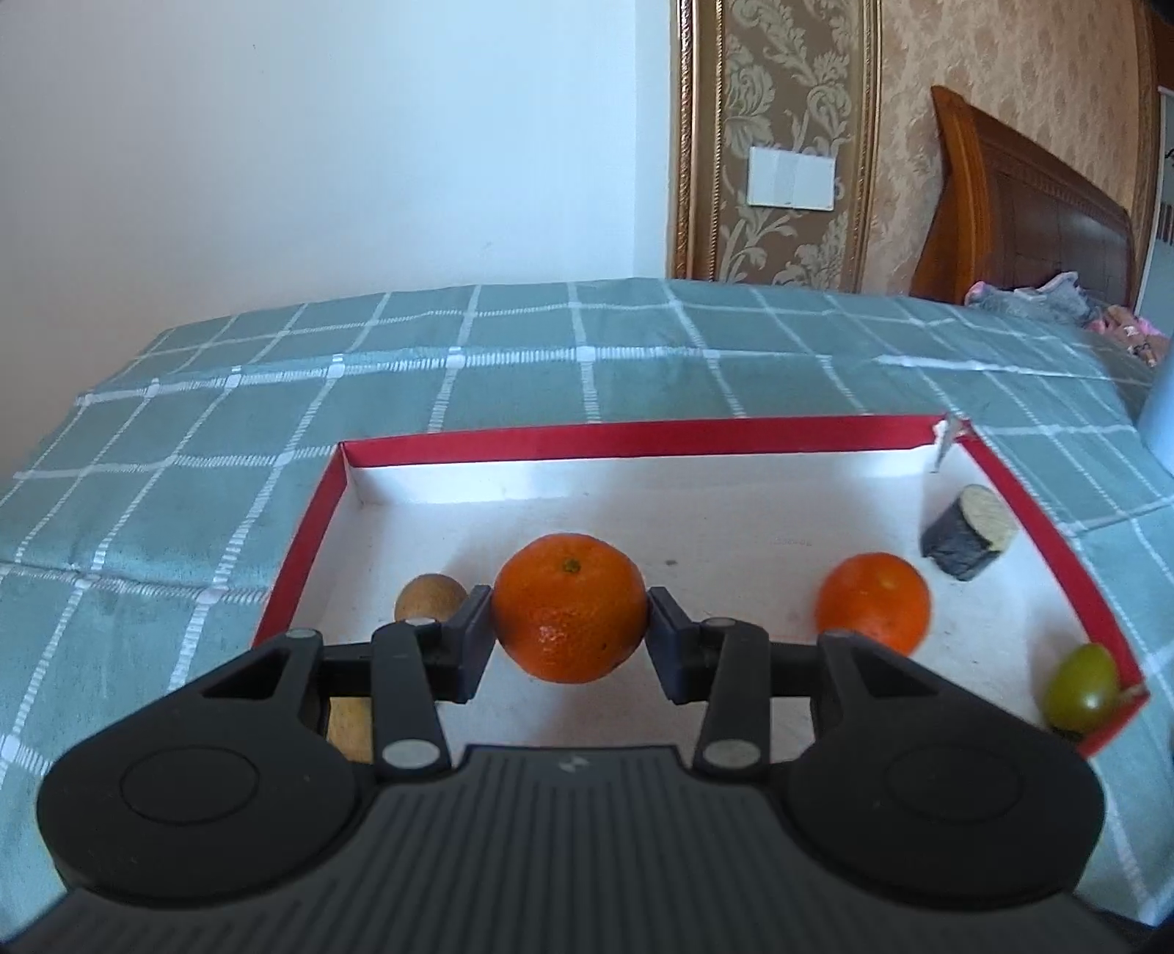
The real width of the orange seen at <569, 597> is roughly 4.0 cm.
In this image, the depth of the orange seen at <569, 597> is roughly 13.2 cm.
